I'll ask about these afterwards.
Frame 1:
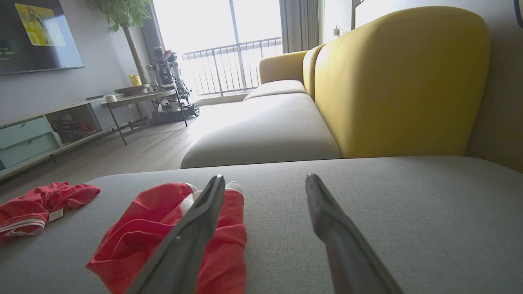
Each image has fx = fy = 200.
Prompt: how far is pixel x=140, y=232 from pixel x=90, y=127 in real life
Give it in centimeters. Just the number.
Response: 283.6

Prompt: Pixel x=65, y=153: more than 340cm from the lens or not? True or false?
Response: false

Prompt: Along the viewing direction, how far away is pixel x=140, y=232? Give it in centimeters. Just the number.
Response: 20.3

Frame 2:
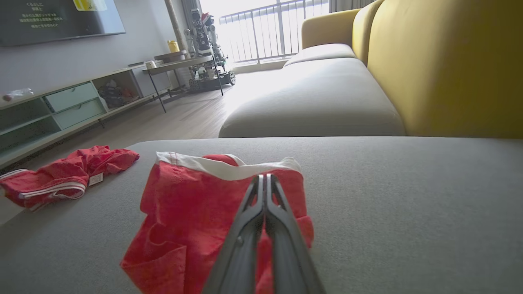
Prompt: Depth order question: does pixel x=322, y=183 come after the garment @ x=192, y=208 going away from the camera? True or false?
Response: true

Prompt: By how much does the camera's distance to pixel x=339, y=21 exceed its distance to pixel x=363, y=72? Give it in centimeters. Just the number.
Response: 134.3

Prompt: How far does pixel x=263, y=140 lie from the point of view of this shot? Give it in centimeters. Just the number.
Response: 44.5

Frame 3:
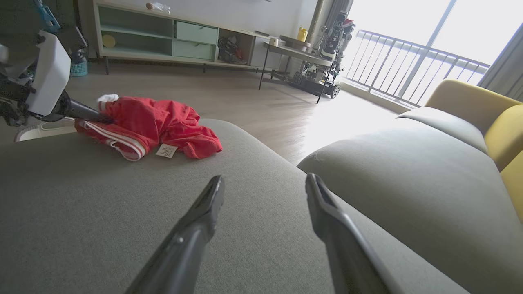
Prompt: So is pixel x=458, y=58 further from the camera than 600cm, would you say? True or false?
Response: false

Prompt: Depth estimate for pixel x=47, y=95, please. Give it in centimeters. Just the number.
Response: 21.4

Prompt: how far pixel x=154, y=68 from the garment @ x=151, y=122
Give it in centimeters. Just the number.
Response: 212.2

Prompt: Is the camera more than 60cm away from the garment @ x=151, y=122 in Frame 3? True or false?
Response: false

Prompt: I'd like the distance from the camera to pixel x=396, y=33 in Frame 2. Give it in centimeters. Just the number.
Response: 69.3

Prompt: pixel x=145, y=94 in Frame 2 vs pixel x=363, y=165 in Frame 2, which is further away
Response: pixel x=145, y=94 in Frame 2

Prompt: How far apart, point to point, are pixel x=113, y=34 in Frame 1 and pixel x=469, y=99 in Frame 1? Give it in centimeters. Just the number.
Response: 408.9

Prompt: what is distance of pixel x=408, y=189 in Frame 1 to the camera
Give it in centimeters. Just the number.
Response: 32.8

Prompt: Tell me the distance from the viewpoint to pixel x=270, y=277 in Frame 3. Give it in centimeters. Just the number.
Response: 20.6

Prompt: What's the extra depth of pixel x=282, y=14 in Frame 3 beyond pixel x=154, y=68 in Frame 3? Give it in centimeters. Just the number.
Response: 81.2

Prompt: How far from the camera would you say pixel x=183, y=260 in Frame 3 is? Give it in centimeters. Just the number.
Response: 6.7

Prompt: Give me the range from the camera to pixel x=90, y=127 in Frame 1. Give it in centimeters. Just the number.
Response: 228.4

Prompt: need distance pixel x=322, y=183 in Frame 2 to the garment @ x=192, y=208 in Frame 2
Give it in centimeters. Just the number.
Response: 17.5

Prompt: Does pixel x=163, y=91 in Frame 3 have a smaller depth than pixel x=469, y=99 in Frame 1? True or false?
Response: false

